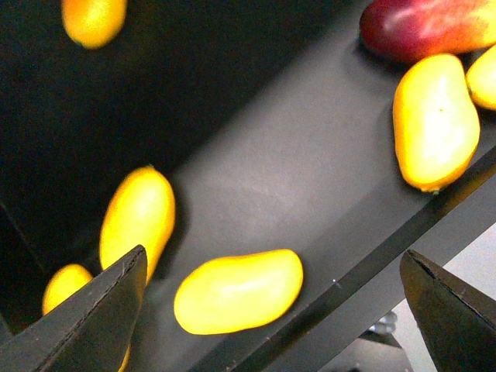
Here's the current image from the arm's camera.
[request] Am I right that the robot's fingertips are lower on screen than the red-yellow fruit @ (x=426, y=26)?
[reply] yes
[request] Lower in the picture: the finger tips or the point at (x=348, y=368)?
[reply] the point at (x=348, y=368)
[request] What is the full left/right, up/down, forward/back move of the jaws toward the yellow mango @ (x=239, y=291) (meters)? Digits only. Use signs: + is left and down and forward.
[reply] [0.015, 0.109, 0.084]
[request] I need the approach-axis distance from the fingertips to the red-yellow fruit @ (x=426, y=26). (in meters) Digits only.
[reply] 0.174
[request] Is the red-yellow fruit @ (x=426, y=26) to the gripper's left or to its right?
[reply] right
